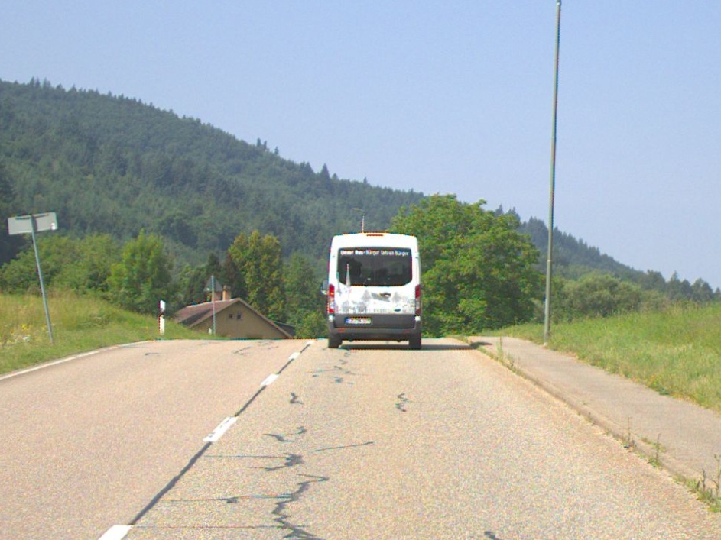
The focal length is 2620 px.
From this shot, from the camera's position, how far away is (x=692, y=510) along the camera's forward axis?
17290mm

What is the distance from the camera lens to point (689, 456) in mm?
21289

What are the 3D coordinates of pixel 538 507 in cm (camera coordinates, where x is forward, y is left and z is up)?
(1761, -120, -159)

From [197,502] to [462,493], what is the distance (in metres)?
2.02

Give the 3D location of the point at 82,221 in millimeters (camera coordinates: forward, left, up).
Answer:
(54053, 5696, 997)

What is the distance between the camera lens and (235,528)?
16130 millimetres

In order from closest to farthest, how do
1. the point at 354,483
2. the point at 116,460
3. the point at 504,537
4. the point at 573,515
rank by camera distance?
the point at 504,537 → the point at 573,515 → the point at 354,483 → the point at 116,460

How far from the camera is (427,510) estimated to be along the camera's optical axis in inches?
686

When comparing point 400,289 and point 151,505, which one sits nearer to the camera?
point 151,505

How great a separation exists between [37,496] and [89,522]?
1.90m

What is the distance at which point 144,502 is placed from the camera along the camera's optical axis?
1795 cm

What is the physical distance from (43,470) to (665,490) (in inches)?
204

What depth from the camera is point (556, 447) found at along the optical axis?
23664 mm

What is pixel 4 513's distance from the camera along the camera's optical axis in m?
17.2

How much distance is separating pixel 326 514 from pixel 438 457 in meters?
5.09

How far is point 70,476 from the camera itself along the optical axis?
20100 millimetres

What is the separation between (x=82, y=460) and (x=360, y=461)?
234 cm

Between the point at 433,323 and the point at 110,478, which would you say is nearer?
the point at 110,478

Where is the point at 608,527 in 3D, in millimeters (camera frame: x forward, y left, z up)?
(16133, -1537, -1581)

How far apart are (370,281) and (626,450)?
31630 millimetres

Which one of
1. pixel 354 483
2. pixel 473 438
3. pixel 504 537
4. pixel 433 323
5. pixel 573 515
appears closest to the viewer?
pixel 504 537

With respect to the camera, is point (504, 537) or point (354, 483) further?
point (354, 483)

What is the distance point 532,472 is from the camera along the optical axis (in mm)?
20769
